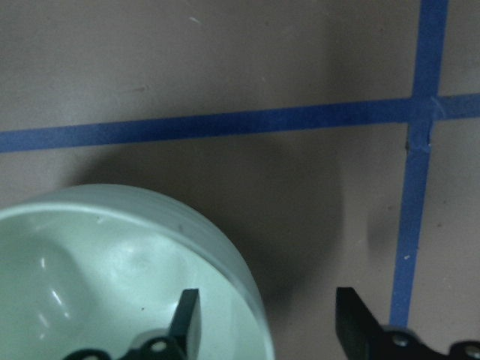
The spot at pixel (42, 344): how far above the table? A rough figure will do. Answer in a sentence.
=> Its height is 3 cm.
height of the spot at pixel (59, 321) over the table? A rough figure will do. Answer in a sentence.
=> It's 2 cm up.
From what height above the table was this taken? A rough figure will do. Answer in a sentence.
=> The camera is at 15 cm.
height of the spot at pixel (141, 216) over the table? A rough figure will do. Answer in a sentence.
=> It's 5 cm up.
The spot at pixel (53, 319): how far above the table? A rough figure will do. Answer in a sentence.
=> It's 2 cm up.
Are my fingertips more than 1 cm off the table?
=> Yes.
